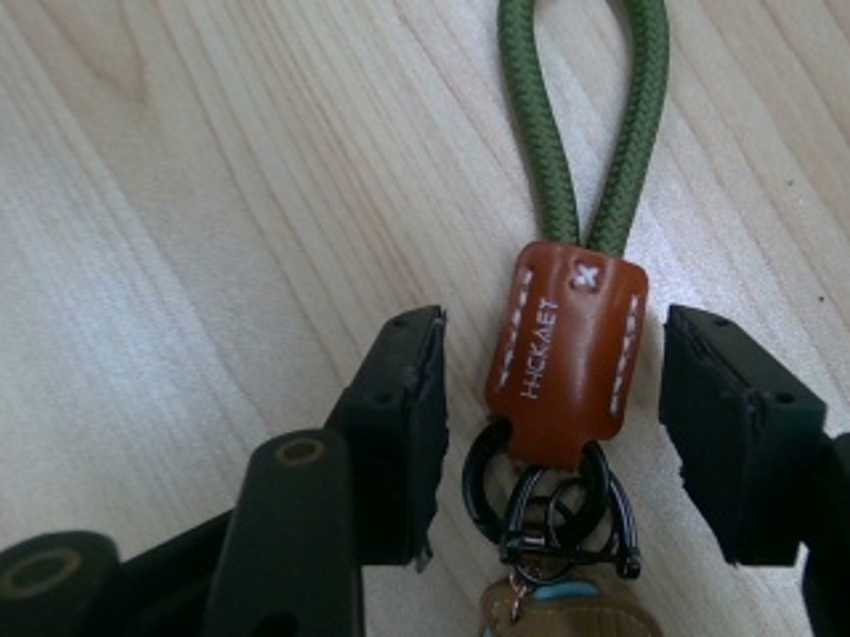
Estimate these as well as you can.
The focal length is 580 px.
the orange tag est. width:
2.4 cm
